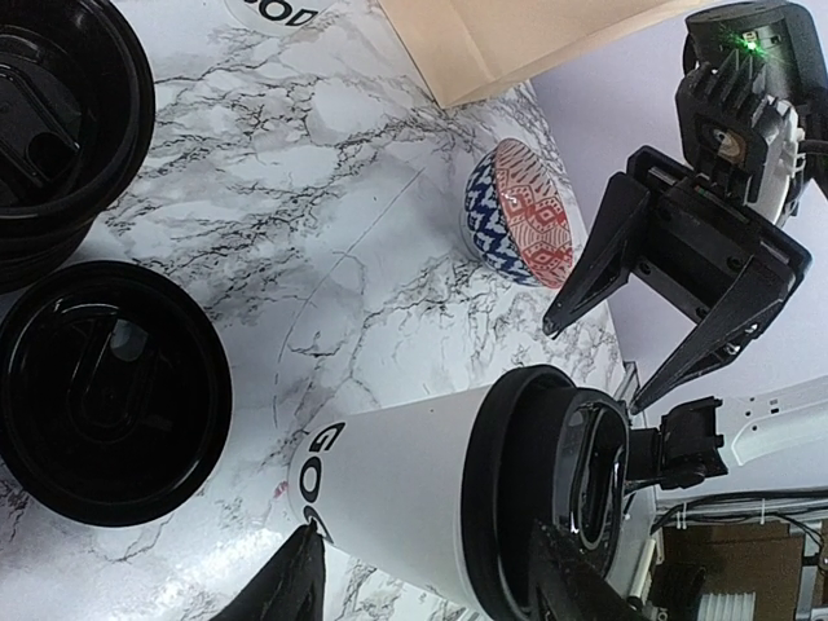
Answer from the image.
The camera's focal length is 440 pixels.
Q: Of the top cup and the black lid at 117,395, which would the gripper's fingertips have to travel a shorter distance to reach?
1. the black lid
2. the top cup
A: 1.
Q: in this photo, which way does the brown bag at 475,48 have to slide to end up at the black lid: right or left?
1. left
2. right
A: 1.
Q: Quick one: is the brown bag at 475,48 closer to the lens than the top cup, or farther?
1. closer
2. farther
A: 2.
